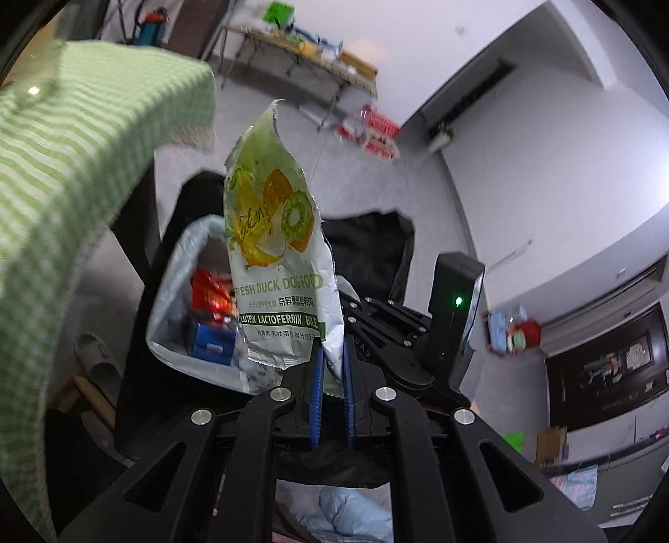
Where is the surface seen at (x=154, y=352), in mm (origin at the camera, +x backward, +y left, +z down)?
(-242, 206, 83)

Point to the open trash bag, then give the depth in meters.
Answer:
(184, 267), 0.299 meters

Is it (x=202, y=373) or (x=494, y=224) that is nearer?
(x=202, y=373)

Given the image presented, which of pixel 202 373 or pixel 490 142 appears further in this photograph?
pixel 490 142

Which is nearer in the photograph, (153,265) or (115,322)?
(153,265)

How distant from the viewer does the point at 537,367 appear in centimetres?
220.4

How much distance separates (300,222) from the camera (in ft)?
0.351

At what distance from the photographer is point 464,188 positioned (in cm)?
248.1

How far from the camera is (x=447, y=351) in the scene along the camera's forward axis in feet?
0.496

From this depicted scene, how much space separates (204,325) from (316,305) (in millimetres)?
277

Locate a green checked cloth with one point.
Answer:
[63, 176]

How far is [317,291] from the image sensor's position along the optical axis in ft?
0.358

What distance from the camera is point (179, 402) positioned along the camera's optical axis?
31.7cm

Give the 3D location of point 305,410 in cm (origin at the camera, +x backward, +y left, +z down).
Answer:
(-7.3, 0.8, 4.0)

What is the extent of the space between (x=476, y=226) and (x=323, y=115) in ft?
5.724

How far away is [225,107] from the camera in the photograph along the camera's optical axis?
1.256m

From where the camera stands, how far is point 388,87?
1.620 metres

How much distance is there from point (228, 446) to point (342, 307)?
0.549ft

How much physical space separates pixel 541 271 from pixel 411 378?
203.9 cm
